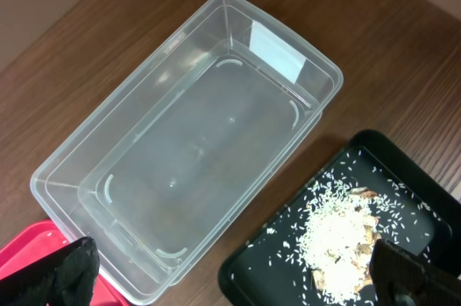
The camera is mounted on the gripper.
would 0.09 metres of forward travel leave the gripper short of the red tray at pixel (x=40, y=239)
yes
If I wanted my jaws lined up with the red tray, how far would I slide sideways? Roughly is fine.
Looks like 0.26 metres left.
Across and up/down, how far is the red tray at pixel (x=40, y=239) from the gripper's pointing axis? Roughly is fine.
Go 0.26 metres left and 0.20 metres down.
